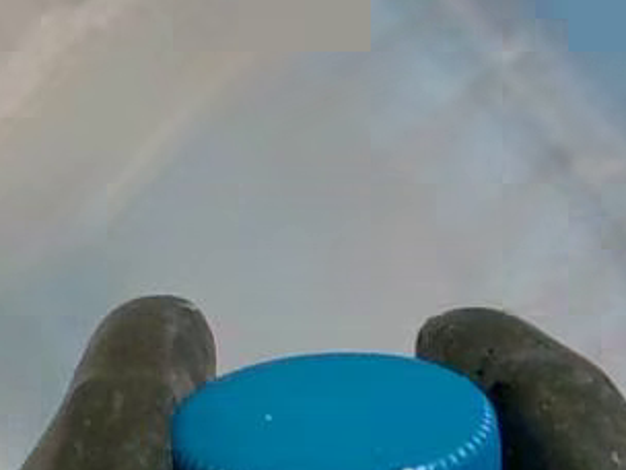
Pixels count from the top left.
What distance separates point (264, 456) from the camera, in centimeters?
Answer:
6.5cm
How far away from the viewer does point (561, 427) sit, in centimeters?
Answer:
7.1cm
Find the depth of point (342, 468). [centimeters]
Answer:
6.4cm
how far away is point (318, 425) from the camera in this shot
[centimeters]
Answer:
7.0cm
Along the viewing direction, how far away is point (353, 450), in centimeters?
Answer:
6.6cm
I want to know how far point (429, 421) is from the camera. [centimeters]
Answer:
7.0cm
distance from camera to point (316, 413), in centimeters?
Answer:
7.2cm
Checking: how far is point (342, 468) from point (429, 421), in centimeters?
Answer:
1.0cm
